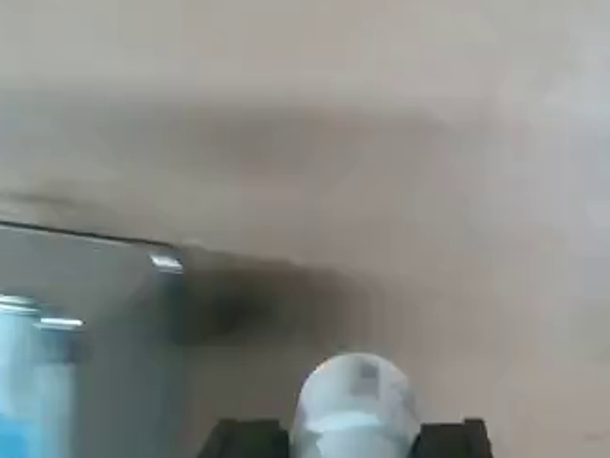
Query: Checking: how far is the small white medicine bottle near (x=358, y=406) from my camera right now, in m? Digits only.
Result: 0.136
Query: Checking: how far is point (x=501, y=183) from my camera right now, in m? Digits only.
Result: 0.306
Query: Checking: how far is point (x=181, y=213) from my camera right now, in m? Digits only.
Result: 0.331
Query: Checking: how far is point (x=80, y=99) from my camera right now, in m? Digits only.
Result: 0.330
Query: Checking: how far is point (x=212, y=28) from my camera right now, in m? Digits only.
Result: 0.316
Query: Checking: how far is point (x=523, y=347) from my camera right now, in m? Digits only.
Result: 0.315
